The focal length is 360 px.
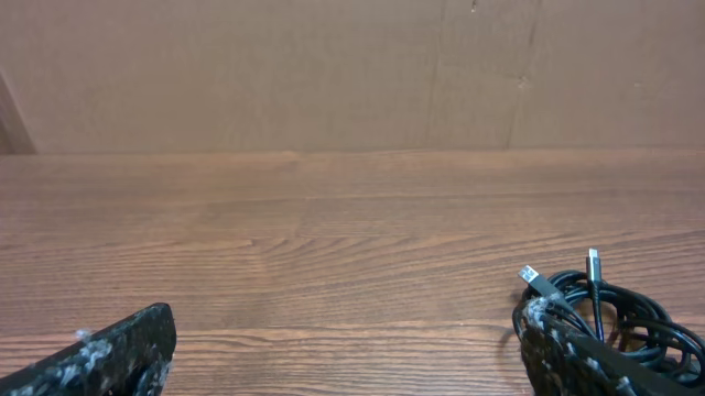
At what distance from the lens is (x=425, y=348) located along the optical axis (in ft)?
0.916

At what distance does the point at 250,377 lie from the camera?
10.13 inches

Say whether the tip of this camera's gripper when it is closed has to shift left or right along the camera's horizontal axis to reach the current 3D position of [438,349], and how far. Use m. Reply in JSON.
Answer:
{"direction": "right", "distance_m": 0.068}

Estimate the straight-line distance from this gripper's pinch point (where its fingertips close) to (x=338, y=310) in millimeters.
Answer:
226

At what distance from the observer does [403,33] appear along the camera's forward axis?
535 millimetres

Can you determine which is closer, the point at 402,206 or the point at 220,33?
the point at 402,206

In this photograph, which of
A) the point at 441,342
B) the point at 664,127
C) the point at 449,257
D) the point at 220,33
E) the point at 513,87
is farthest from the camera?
the point at 664,127

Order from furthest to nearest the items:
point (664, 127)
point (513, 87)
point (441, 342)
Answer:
point (664, 127) > point (513, 87) > point (441, 342)

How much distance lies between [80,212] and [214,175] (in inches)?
6.71

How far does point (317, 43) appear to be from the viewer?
53.7 cm

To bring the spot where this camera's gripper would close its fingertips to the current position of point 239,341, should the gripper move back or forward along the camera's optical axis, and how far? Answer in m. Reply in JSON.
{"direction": "forward", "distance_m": 0.189}

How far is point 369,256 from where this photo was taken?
1.227 ft

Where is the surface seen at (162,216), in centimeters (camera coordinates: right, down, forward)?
(-23.7, 2.1, 44.1)

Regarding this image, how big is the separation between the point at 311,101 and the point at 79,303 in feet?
1.322

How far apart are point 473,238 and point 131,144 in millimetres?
568

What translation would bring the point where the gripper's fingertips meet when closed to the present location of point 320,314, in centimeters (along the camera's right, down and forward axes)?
(-2.8, 6.6, 21.3)

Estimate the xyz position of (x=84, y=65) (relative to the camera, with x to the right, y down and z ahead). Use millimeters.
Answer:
(-412, -205, 542)

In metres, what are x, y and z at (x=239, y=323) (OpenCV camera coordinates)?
(-0.095, 0.105, 0.299)

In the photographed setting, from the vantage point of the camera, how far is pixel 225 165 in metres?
0.567

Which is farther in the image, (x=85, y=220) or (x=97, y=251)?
(x=85, y=220)

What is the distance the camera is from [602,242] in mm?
395

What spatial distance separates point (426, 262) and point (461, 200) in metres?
0.139

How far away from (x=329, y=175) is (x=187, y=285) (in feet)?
0.856

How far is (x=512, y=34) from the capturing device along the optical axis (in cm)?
54.3

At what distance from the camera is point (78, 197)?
481 millimetres

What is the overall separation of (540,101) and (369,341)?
0.511 m

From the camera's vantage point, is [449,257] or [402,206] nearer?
[449,257]
